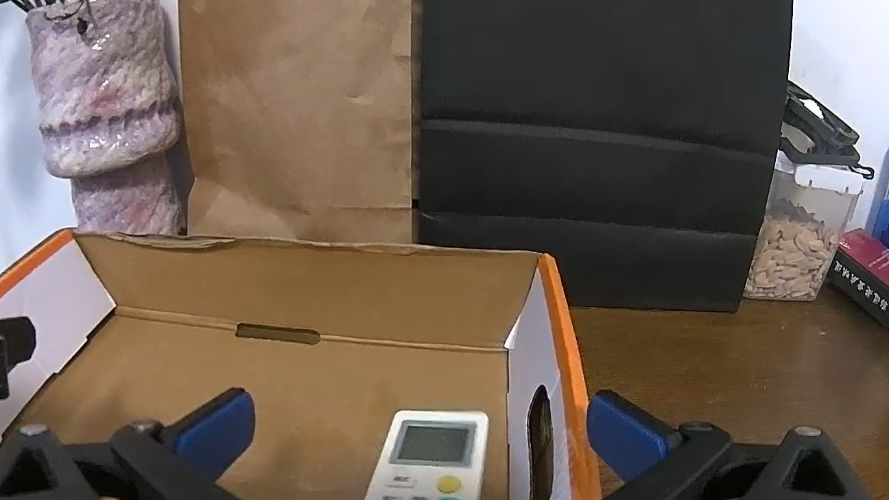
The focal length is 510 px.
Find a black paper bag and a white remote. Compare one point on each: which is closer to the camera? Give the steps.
Black paper bag: at (606, 36), depth ≈ 27.8 cm
White remote: at (427, 481), depth ≈ 20.6 cm
Depths: 20.6 < 27.8
Answer: white remote
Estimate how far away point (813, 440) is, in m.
0.071
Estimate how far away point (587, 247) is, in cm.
34.2
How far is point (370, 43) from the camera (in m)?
0.338
